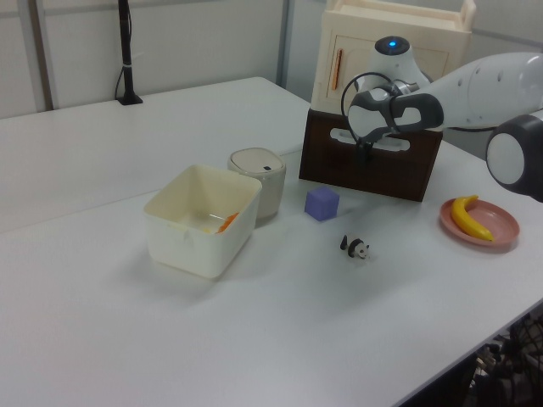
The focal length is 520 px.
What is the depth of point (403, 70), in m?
1.01
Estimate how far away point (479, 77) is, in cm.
76.5
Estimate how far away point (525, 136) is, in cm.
64.2
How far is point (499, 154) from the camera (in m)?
0.67
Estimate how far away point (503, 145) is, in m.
0.66
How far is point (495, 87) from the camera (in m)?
0.73
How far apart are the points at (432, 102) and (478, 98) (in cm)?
8.1
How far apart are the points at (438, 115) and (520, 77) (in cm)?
15.4
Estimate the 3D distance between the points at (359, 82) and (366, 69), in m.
0.10
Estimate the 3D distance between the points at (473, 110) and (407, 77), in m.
0.24
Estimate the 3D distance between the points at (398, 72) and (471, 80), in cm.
25.1
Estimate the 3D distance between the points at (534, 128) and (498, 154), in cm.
5.2
